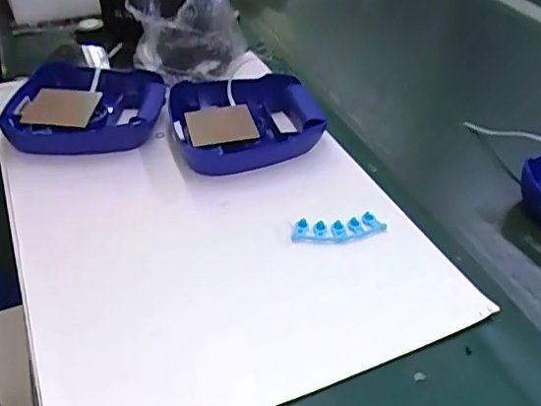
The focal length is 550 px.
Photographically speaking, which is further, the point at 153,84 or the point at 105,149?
the point at 153,84

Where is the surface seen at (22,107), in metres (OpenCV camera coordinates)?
(-0.310, -0.119, 0.688)

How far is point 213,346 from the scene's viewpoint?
3.179 ft

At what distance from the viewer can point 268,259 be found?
790mm

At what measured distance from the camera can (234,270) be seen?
83.7 cm

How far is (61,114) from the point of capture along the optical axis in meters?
0.711

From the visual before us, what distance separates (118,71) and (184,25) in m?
0.114

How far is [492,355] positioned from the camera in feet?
1.492

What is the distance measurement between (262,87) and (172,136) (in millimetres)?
137

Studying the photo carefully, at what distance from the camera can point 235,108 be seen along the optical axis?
72.0 cm

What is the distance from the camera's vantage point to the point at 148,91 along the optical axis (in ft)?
2.321

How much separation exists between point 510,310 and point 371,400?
15.5 cm

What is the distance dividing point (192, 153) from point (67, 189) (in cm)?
20.9

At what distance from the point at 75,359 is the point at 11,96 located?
47.9 cm

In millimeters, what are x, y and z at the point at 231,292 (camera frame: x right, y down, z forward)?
(-62, 142, 877)

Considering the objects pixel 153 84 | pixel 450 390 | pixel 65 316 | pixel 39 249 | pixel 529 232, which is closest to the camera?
pixel 450 390

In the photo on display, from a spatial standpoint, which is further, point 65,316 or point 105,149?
point 65,316

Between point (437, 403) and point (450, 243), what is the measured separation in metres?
0.173

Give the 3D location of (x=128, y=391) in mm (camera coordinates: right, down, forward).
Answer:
(-265, 351, 1026)

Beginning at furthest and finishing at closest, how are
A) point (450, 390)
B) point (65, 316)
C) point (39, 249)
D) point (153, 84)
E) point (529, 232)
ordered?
point (65, 316) > point (39, 249) > point (153, 84) > point (529, 232) > point (450, 390)

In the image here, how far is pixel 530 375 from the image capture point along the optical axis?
0.441 m

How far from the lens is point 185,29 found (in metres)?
0.774

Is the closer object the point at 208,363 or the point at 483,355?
the point at 483,355
